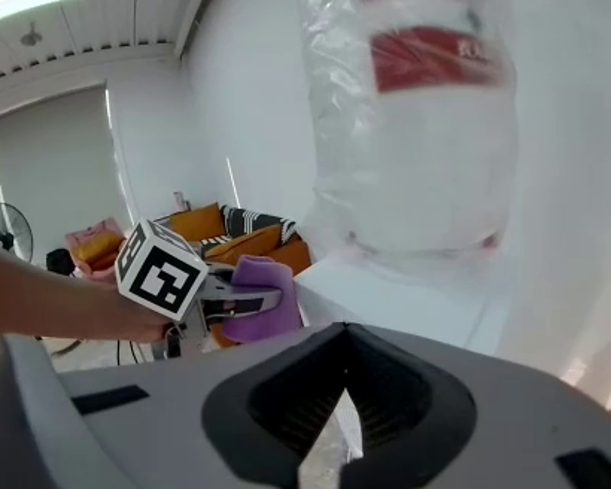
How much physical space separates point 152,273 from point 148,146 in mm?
3079

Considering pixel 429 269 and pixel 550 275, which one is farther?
pixel 550 275

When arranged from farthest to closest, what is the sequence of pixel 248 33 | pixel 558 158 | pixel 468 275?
pixel 248 33
pixel 558 158
pixel 468 275

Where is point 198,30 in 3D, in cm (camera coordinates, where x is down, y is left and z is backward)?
(-223.8, 129.9, -176.3)

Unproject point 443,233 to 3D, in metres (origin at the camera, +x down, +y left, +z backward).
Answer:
(-0.009, -0.151, -0.218)

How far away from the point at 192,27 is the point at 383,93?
10.542 ft

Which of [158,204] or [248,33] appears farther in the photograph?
[158,204]

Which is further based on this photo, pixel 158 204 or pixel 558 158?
pixel 158 204

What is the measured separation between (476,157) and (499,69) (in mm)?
94

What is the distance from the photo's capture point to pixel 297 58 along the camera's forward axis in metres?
0.853

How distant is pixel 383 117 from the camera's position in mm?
169

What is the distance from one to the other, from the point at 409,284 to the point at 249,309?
20.1 centimetres

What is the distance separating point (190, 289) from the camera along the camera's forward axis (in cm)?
21.9

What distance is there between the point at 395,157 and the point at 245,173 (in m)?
1.729

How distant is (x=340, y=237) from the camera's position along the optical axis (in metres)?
0.322

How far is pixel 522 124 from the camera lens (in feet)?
1.057

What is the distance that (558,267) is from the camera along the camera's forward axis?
36.1cm

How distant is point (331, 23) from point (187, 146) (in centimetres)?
303.6

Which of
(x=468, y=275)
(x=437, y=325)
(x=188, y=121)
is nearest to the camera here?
(x=437, y=325)

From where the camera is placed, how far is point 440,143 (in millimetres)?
164

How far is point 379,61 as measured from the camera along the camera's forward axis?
145mm

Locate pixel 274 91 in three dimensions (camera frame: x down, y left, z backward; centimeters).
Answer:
(-82.4, 19.8, -107.4)

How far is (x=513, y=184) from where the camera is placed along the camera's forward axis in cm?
18.8
